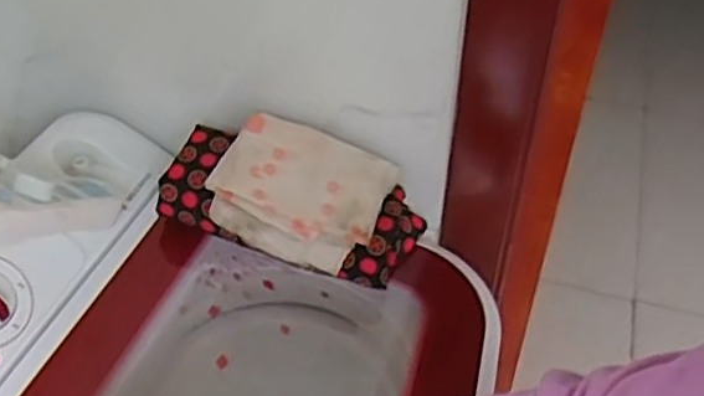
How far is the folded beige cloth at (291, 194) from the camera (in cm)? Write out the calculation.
Edge pixels: (220, 159), (375, 229)
Real size ≈ 14.7 cm
Size in pixels = √((375 - 220)² + (229 - 159)²) = 170 px
Focal length ≈ 770 px
Distance from the camera = focal length × real size / size in pixels = 770 × 14.7 / 170 = 66.6 cm
